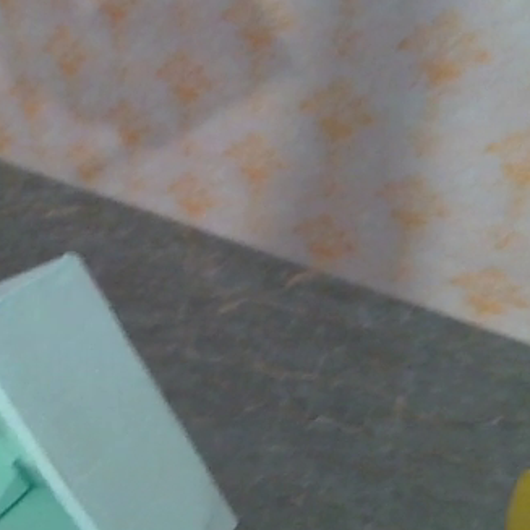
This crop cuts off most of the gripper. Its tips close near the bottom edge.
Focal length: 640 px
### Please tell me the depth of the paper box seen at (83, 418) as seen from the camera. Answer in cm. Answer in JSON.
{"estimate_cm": 17.7}

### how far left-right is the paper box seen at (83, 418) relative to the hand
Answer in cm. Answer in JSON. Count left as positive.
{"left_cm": 2.9}

